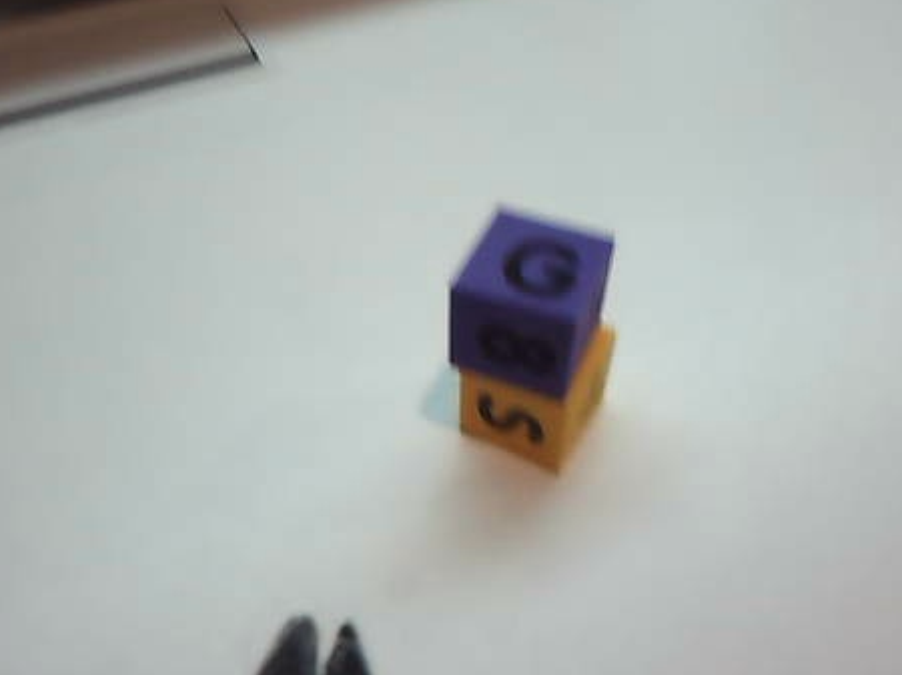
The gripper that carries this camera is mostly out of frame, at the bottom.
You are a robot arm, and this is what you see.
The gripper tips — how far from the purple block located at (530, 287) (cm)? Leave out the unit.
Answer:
25.7
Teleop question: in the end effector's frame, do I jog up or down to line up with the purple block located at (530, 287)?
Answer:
down
